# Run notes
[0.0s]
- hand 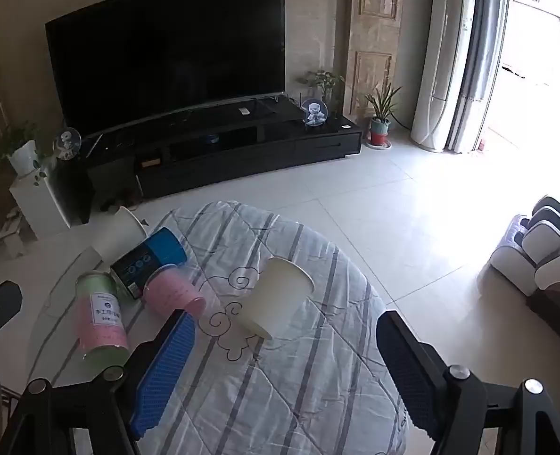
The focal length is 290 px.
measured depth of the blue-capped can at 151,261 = 387 mm.
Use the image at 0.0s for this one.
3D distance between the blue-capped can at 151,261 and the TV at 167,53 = 1536 mm.
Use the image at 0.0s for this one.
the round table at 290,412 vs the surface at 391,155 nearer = The round table at 290,412.
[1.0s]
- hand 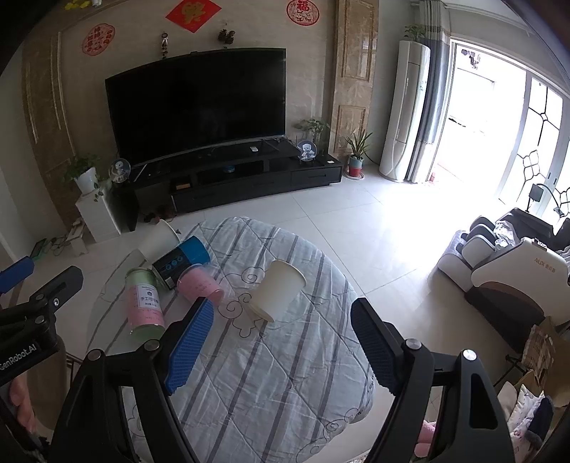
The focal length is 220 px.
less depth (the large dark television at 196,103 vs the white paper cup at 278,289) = The white paper cup.
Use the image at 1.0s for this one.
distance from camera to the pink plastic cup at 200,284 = 351 mm.
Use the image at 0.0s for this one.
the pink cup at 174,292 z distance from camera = 348 mm.
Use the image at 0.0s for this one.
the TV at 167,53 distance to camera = 1388 mm.
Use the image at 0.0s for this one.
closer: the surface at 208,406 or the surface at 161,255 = The surface at 208,406.
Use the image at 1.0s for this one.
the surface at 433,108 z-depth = 1652 mm.
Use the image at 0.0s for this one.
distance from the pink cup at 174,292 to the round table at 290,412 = 205 mm.
